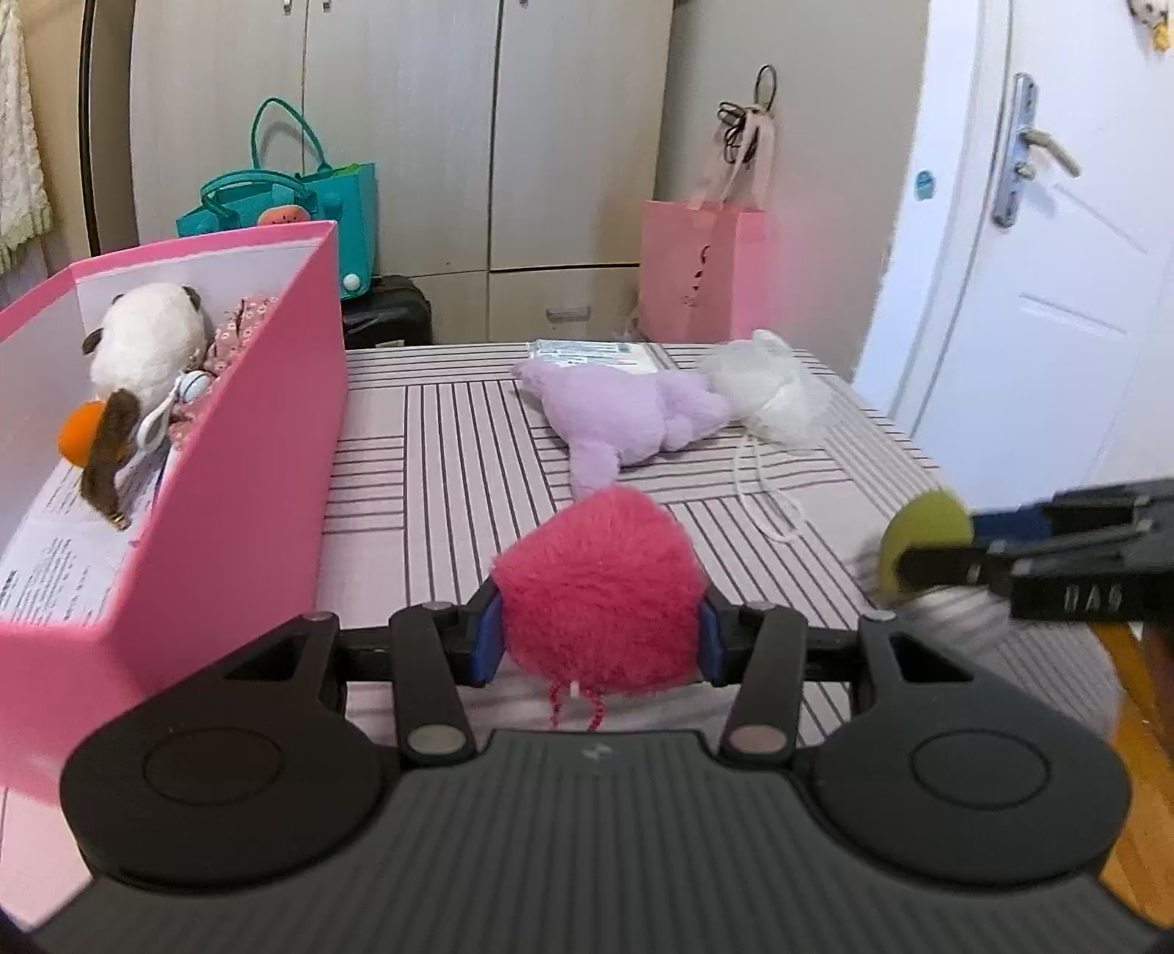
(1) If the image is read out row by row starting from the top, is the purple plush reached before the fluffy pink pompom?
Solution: yes
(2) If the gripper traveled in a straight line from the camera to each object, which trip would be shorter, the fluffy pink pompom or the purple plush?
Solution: the fluffy pink pompom
